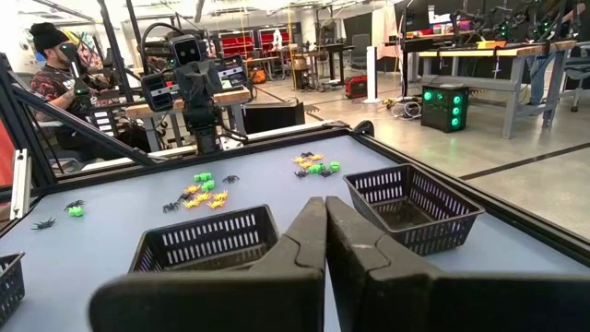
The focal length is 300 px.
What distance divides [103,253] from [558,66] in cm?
371.5

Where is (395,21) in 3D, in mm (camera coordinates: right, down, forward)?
(1314, -1825, 3829)

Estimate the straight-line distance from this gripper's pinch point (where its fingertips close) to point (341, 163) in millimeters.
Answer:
517

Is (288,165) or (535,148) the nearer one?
(288,165)

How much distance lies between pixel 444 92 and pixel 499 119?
0.792m

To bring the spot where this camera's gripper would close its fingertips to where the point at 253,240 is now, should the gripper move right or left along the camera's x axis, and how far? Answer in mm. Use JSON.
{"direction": "left", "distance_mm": 63}

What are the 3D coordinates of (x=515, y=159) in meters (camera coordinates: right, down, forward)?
(1.778, -0.035, 2.375)

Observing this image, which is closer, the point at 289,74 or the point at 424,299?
the point at 424,299

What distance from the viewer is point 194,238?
0.367m

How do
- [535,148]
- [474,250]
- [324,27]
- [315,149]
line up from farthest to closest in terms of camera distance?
[324,27]
[535,148]
[315,149]
[474,250]

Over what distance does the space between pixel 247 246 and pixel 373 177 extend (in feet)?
0.678

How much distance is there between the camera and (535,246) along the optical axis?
332 millimetres

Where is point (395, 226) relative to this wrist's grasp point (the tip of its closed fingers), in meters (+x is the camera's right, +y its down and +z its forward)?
(0.124, 0.065, 0.285)

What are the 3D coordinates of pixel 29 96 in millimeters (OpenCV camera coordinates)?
(-525, -133, 590)

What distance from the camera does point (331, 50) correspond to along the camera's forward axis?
4.666 m

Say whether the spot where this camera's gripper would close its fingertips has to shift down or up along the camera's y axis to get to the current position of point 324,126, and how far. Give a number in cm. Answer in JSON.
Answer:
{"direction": "up", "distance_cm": 12.2}

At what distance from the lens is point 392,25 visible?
4124 mm

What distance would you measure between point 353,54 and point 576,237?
4.806m

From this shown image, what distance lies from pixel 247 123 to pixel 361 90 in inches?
111.98

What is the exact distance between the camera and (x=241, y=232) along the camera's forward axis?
0.378m

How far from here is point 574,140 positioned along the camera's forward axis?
256.0cm

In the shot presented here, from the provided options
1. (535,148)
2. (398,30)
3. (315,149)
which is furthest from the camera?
(398,30)

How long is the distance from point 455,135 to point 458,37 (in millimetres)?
1142

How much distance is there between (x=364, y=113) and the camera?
4180 millimetres

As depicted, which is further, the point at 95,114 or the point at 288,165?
the point at 95,114

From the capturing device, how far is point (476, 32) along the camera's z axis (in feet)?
10.120

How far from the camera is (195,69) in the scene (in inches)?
20.85
